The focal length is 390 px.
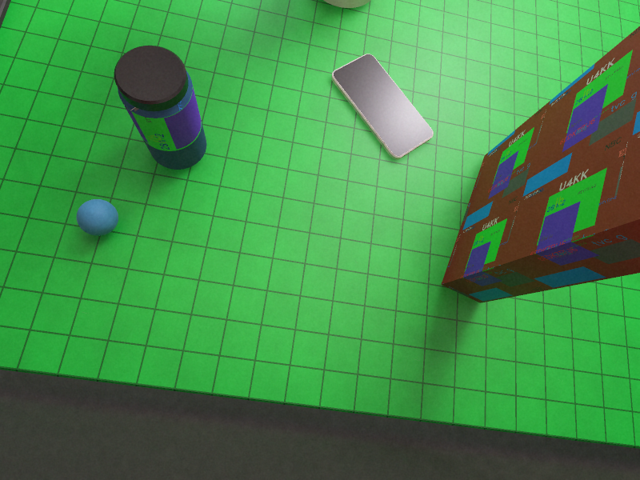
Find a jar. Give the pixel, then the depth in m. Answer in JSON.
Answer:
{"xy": [162, 105], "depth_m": 0.351}

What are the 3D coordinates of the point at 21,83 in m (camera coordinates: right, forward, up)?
(-0.360, 0.472, 0.188)

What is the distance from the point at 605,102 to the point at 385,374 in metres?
0.338

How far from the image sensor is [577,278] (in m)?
0.331

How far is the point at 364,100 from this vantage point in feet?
1.743

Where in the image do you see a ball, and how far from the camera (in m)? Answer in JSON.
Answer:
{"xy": [97, 217], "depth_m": 0.408}

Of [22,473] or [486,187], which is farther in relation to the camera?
[486,187]

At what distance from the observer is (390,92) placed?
0.541m

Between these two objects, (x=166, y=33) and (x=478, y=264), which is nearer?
(x=478, y=264)

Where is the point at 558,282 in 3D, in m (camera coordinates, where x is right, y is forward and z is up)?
(0.214, 0.351, -0.038)

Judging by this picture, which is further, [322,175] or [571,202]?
[322,175]

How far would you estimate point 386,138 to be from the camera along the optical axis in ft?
1.710

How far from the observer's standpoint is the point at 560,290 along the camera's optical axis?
512 mm

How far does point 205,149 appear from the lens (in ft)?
1.560

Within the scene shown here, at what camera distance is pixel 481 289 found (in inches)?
17.54

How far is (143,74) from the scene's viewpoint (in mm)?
350

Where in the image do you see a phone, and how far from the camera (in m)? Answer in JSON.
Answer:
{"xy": [382, 106], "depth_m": 0.533}

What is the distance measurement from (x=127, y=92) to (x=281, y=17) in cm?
30.4

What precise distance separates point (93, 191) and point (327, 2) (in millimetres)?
414

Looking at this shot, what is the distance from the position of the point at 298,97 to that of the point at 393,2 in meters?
0.229
